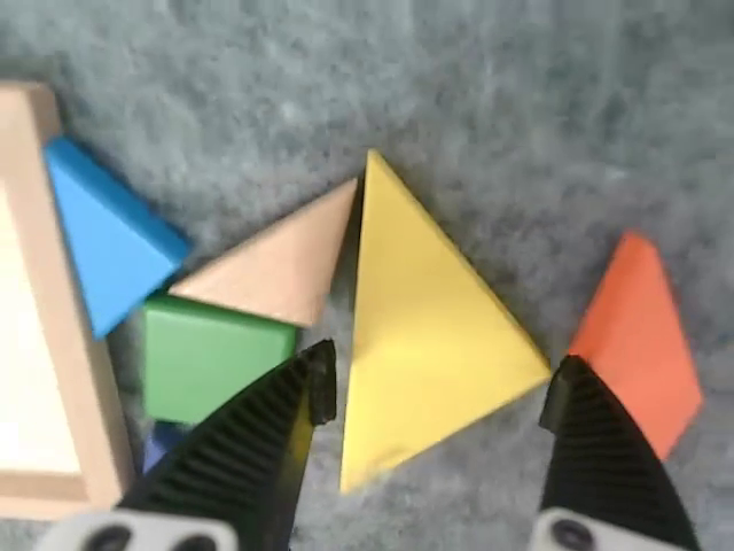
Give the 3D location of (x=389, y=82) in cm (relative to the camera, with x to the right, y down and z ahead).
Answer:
(0.6, -3.6, 10.1)

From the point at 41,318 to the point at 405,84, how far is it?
9.6 cm

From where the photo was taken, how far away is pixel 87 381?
0.419 feet

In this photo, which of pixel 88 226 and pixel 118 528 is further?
pixel 88 226

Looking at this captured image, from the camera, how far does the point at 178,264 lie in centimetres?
11.5

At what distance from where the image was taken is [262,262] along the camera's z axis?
0.370 ft

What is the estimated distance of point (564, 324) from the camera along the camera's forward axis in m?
0.124

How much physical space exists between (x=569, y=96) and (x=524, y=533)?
127 millimetres

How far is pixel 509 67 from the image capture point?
99 mm

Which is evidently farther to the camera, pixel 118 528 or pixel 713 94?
pixel 713 94

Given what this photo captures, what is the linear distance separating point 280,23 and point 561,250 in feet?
0.245

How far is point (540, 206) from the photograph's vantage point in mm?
111

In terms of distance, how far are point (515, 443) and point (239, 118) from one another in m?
0.109

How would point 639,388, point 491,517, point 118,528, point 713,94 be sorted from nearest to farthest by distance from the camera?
point 118,528
point 713,94
point 639,388
point 491,517

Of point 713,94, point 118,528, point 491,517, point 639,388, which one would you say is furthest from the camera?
point 491,517

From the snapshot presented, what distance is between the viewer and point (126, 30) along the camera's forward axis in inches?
3.94

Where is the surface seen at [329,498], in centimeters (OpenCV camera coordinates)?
(-0.9, 6.9, 15.8)

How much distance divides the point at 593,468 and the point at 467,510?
81 millimetres

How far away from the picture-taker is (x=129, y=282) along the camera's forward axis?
0.116 m

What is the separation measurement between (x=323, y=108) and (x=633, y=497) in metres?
0.087

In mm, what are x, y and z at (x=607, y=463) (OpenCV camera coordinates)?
(40, 32, 85)

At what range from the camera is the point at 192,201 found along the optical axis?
115 mm
